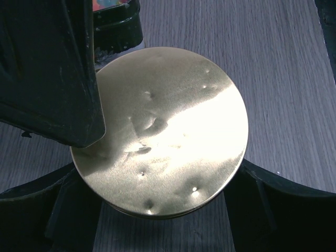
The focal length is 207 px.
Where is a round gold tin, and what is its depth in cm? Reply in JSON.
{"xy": [168, 125], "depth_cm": 9.1}
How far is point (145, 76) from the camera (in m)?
0.101
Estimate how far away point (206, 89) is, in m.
0.096
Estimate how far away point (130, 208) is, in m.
0.081
